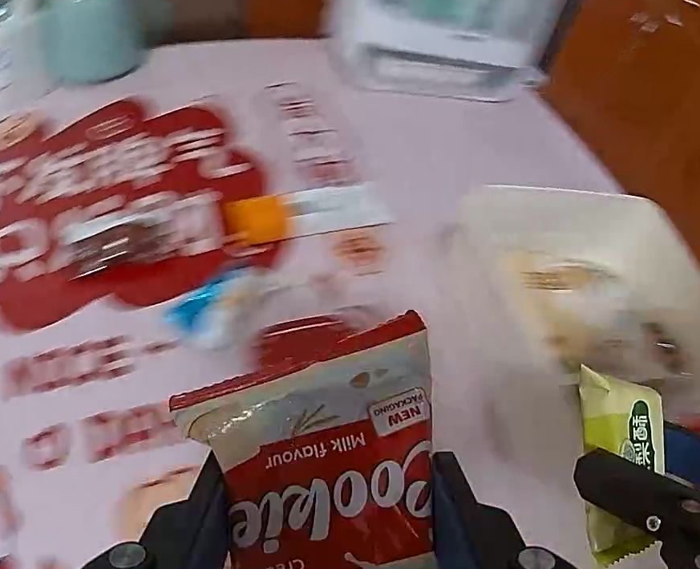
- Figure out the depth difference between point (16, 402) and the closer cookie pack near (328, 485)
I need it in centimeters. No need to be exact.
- 17 cm behind.
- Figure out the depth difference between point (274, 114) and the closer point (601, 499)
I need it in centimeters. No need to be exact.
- 38 cm behind.
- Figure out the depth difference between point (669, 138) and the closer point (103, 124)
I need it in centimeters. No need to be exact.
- 111 cm behind.
